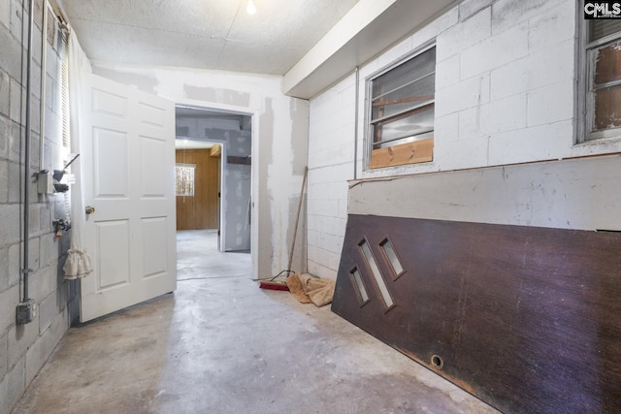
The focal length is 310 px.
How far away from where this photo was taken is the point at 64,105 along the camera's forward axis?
7.13 ft

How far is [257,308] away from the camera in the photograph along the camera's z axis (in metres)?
2.79

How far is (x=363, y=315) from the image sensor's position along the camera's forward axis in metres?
2.35

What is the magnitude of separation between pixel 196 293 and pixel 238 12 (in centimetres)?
263

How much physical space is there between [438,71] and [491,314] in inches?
64.6

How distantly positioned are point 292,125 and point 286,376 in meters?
2.88

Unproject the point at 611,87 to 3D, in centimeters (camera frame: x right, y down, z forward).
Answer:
(142, -56, 146)

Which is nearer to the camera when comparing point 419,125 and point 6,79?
point 6,79

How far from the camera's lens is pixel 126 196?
2.70 meters

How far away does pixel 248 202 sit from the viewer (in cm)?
615

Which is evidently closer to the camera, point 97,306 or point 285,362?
point 285,362

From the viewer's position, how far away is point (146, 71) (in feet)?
10.6

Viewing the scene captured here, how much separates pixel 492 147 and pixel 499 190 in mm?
320

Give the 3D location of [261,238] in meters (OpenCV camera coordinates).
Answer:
(-0.59, 0.37, 3.72)

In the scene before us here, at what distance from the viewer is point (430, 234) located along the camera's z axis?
2.00 m

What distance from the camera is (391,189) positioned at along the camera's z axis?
2352mm

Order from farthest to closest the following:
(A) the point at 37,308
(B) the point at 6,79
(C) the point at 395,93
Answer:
(C) the point at 395,93
(A) the point at 37,308
(B) the point at 6,79

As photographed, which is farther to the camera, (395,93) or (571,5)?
(395,93)

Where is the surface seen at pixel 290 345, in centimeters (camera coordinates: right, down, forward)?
(-13, 94, 209)

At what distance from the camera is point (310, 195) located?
386cm

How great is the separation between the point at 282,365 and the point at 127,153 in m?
2.18

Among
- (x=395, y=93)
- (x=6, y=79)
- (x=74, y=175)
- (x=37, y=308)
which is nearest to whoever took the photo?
(x=6, y=79)

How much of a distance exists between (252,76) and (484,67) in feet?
8.40
